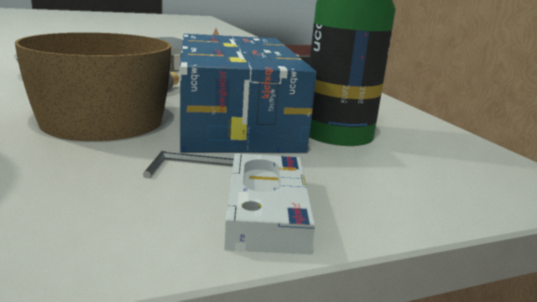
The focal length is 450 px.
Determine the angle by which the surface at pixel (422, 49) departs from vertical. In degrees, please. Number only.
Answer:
0
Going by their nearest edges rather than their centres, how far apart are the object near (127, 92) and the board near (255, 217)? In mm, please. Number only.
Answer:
88
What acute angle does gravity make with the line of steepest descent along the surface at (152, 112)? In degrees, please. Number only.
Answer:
11
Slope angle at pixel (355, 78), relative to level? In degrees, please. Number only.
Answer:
90
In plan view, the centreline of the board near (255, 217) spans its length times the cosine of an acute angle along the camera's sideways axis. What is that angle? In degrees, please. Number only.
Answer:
89
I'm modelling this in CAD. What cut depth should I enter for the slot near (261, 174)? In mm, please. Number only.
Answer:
6
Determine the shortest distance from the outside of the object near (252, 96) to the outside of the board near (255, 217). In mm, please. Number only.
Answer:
37
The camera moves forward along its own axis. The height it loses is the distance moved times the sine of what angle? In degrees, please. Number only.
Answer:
22
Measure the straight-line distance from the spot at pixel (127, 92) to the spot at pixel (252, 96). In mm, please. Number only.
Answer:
82
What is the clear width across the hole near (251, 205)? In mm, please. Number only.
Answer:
9
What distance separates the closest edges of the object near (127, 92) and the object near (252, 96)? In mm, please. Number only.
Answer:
8
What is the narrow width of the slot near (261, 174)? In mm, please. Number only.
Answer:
19
